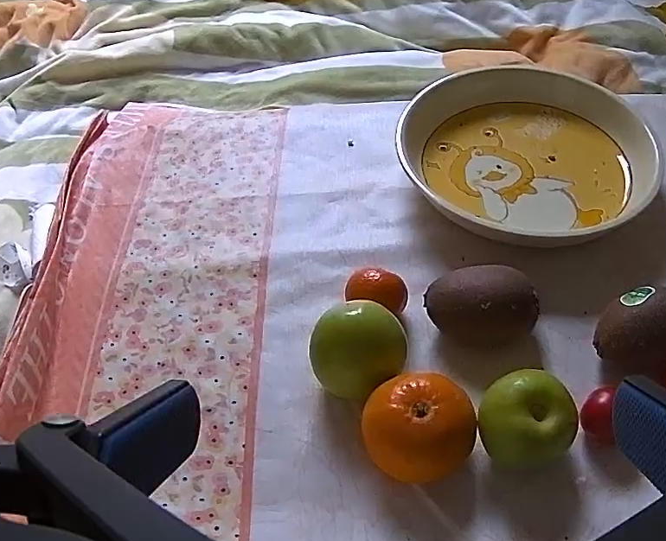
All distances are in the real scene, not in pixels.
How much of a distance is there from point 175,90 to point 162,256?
0.558 meters

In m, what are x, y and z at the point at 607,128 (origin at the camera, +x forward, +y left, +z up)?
(0.486, -0.223, 0.116)

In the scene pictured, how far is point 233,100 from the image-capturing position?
35.71 inches

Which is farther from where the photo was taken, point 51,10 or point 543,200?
point 51,10

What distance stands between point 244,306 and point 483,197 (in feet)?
0.612

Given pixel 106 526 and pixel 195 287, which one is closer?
pixel 106 526

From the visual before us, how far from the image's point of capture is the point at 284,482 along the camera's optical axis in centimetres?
33.9

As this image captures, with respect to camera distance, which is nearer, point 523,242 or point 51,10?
point 523,242

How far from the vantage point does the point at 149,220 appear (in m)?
0.481

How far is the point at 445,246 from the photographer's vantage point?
0.438 m

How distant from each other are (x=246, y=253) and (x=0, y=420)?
20.4 centimetres

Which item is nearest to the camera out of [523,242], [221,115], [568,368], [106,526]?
[106,526]

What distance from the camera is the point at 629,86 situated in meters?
0.821

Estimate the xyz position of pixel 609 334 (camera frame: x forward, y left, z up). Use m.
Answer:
(0.347, -0.158, -0.039)

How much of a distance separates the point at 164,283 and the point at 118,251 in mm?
56

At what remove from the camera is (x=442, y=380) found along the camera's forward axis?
326 millimetres

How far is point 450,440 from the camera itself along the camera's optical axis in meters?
0.309

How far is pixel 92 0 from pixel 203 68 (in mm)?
351

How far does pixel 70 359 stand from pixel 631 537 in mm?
399

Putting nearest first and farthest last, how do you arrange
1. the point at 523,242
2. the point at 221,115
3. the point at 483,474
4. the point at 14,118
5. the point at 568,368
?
the point at 483,474
the point at 568,368
the point at 523,242
the point at 221,115
the point at 14,118

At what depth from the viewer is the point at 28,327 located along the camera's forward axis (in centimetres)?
37.8

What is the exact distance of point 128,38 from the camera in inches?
40.51

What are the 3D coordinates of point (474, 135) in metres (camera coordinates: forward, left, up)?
(0.503, -0.113, 0.109)
